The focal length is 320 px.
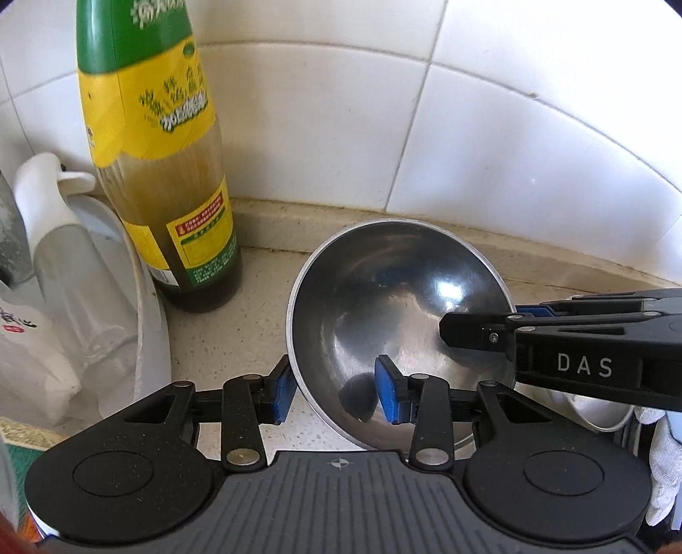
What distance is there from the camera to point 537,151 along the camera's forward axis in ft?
0.572

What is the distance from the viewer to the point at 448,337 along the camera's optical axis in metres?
0.161

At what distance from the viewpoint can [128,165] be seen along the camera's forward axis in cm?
12.0

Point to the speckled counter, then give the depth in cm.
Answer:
(238, 324), 24.1 cm

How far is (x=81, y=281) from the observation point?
0.158 meters

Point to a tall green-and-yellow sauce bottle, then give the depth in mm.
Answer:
(169, 191), 145 mm

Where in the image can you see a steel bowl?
[396,307]

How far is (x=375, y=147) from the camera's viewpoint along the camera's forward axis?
19.0cm

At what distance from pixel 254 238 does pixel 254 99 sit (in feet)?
0.400

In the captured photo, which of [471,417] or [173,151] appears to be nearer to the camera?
[471,417]

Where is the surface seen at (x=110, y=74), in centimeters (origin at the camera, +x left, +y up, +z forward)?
(9.0, 8.1, 8.2)

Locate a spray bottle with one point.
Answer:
(54,238)

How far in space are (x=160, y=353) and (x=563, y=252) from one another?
34.4cm

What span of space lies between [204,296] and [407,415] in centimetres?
17.6

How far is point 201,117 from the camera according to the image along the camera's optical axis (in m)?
0.131

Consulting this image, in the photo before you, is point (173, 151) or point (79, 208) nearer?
point (173, 151)

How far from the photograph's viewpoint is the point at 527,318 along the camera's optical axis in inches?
4.60

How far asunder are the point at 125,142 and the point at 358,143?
0.134m

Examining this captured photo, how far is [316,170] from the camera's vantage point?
8.18 inches

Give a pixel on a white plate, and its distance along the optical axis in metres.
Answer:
(144,324), 0.164 metres

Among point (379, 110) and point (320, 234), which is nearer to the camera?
point (379, 110)

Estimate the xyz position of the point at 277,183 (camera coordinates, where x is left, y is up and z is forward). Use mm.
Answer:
(44, 66, 217)
